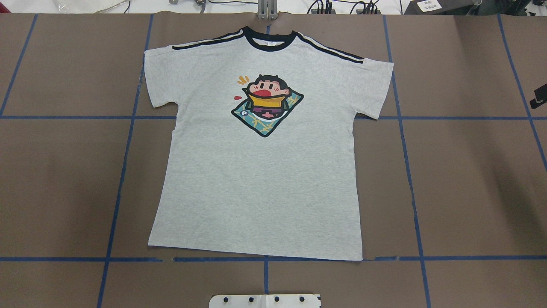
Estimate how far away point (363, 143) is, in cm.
87.0
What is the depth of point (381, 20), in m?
1.035
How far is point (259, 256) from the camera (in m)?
0.762
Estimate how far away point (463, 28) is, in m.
1.029
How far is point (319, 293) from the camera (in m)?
0.731
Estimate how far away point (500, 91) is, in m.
0.940
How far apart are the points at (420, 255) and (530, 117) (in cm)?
56.5
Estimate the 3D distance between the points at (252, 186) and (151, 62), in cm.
52.3
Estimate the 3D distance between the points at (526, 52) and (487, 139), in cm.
37.6
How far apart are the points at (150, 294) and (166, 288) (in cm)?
3.9
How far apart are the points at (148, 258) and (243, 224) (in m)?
0.251
